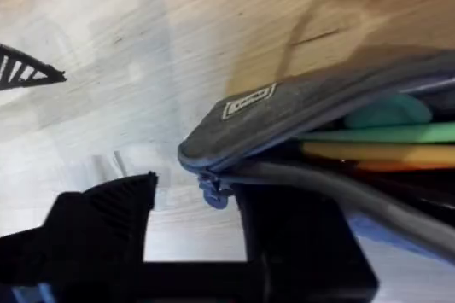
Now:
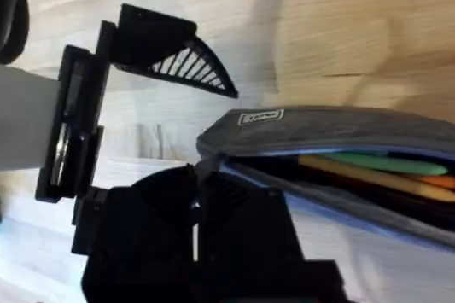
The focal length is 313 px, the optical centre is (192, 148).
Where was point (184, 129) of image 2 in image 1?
[145, 150]
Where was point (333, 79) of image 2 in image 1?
[306, 46]
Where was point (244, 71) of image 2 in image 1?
[194, 64]
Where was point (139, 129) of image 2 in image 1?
[97, 161]
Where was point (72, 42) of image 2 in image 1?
out of view
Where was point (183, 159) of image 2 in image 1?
hidden
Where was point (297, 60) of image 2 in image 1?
[254, 32]
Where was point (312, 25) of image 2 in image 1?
out of view
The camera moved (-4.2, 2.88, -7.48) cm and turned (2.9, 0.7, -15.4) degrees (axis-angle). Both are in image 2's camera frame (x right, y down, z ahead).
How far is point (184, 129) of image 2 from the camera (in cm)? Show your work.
Same point in image 1: (145, 150)
Lens distortion: small
With the camera's turn undone = (145, 150) rotated by (-2.9, -0.7, 15.4) degrees = (140, 153)
Parallax in x = 140 - 184 = -44 px
Pixels from centre = 140 - 192 = -52 px
Depth = (focal length * move right - pixels from centre * move ahead) / parallax = (313 * (-4.2) - (-52) * (-7.48)) / (-44) = (-1314.6 - 388.96) / (-44) = -1703.56 / (-44) = 38.7 cm
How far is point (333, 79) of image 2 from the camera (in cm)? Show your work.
Same point in image 1: (306, 46)
Lens distortion: small
With the camera's turn undone = (306, 46) rotated by (-2.9, -0.7, 15.4) degrees = (321, 96)
Parallax in y = 96 - 79 = 17 px
Pixels from centre = 96 - 148 = -52 px
Depth = (focal length * move down - pixels from centre * move ahead) / parallax = (313 * 2.88 - (-52) * (-7.48)) / 17 = (901.44 - 388.96) / 17 = 512.48 / 17 = 30.1 cm
